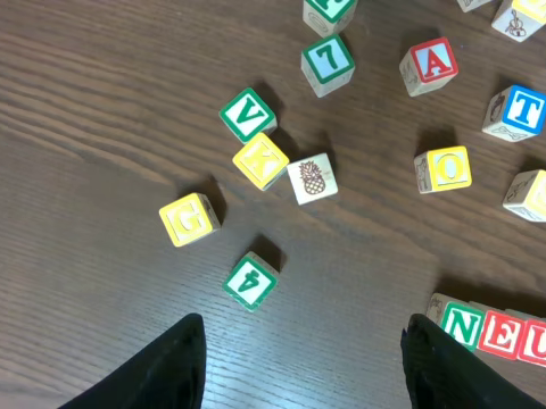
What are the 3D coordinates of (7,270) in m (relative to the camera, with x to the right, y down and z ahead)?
(-0.209, 0.053, 0.306)

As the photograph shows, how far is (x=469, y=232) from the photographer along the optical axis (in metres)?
0.28

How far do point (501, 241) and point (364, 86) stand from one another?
16.6 centimetres

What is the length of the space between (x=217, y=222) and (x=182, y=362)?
21.2 cm

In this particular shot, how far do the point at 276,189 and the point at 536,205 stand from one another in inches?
7.60

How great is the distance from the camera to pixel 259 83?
11.73 inches

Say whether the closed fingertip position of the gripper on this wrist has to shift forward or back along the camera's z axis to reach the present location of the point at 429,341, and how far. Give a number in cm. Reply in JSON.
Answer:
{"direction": "back", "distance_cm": 1.9}

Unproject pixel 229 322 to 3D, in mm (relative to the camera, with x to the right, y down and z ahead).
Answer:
(-34, 93, 294)

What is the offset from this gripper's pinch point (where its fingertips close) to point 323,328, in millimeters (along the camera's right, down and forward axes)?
(34, 65, 195)

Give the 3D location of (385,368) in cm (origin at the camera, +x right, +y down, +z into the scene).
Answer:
(8.9, 13.0, 28.6)

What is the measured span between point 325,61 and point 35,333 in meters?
0.31

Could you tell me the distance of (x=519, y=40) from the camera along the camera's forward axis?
28.4 cm

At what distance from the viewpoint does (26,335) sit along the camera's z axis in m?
0.30

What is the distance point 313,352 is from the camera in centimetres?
29.0

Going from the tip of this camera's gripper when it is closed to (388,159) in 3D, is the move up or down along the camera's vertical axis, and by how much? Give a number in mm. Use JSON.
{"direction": "up", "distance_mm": 70}

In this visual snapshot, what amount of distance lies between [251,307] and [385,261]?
0.361ft

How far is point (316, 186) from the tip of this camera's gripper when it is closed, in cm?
17.6

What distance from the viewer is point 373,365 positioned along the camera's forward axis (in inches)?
11.28

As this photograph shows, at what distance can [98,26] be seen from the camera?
307 mm

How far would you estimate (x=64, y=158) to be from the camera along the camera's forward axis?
0.31 meters

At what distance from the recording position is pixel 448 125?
28.8 centimetres

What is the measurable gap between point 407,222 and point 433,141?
6.9 cm
